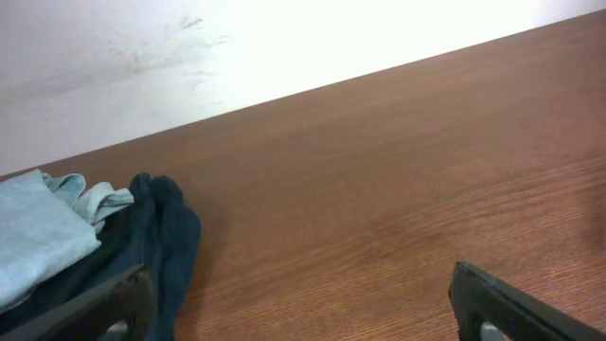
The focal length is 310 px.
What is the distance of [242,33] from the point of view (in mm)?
538

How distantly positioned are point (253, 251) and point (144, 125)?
415mm

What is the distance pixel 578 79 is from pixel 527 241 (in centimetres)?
34.8

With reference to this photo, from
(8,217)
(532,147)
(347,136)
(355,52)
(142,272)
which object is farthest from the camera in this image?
(355,52)

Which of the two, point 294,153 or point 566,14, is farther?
point 566,14

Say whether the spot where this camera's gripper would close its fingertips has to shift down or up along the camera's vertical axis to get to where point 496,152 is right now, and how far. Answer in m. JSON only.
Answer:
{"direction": "up", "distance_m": 0.056}

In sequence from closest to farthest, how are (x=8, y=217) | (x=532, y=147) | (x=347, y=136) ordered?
(x=8, y=217), (x=532, y=147), (x=347, y=136)

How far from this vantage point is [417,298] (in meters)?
0.24

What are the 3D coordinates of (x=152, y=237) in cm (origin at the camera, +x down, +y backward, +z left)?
(6.3, -29.3, 14.5)

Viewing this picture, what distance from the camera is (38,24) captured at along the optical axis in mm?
470

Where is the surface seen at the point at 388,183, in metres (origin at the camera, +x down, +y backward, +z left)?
(0.014, -0.353, -0.096)

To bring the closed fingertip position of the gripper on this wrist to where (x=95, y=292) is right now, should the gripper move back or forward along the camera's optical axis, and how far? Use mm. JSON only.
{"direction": "back", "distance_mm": 22}

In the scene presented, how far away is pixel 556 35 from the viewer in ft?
1.94

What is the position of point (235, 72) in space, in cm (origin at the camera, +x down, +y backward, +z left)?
(-18.3, -57.0, 12.9)

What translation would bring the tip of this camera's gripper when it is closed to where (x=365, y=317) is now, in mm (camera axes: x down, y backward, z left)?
(80, -143, -49)

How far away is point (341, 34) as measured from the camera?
573 mm

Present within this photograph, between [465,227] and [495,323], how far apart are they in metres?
0.24

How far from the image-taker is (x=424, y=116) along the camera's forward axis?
45.4 centimetres

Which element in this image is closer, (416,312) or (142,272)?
(142,272)

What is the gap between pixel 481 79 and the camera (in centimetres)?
51.1

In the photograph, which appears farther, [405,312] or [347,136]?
[347,136]

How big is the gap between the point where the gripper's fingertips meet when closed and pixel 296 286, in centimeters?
19.0

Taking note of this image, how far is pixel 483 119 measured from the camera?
41.8 centimetres

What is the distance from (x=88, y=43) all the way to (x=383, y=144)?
49.9 centimetres

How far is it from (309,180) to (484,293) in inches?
12.29

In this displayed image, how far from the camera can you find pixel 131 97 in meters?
0.56

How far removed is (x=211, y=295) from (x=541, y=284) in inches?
10.71
